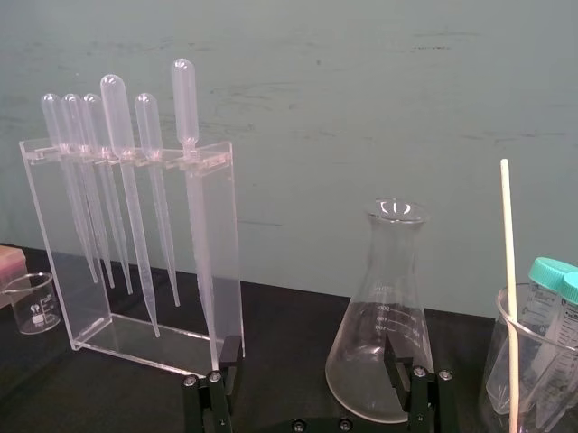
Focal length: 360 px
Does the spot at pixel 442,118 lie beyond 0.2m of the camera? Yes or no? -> yes
